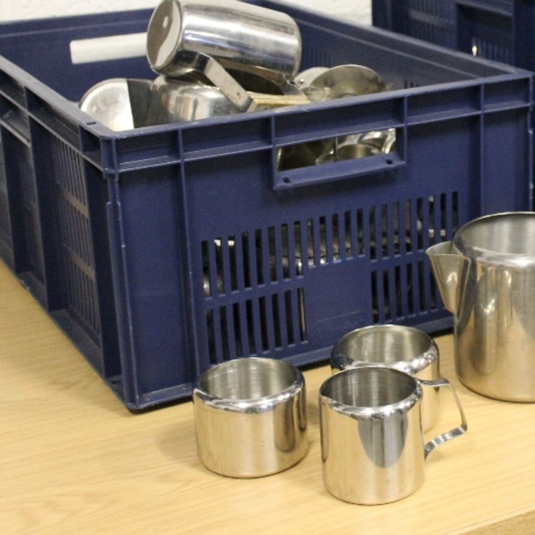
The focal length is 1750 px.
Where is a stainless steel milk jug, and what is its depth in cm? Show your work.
Position in the image: (526, 302)
Opposite edges: (518, 400), (534, 212)
Apparent size = sqrt((534 - 518)^2 + (400 - 212)^2) = 189 px
Physical size: about 14.6 cm
Distance = focal length * physical size / apparent size = 1750 * 14.6 / 189 = 135.2 cm
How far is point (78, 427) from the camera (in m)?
1.34
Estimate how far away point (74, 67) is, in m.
1.72
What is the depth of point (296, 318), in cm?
140.8
